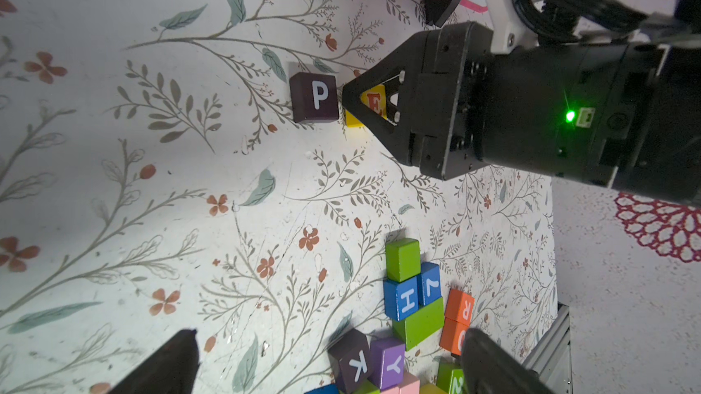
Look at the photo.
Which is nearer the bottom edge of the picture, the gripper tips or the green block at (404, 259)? the gripper tips
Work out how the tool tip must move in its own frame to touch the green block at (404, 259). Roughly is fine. right by 5 cm; down by 8 cm; forward by 13 cm
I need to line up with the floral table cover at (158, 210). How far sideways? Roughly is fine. left by 10 cm
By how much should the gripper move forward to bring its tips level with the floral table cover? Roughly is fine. 7 cm
